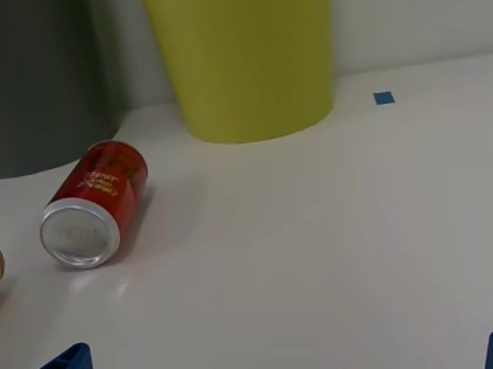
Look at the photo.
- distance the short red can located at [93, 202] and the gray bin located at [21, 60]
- I get 22.4 cm.
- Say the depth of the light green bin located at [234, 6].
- Close to 44.6 cm.
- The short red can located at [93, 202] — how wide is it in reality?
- The short red can located at [93, 202]: about 5.2 cm.
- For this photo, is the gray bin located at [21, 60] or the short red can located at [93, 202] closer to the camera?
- The short red can is the nearer one.
